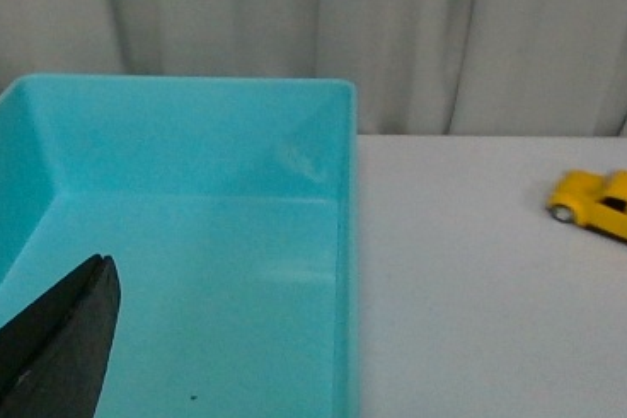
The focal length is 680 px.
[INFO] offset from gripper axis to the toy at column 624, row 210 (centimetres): 20.8 to the right, 22.8 down
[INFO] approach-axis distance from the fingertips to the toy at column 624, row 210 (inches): 12.0
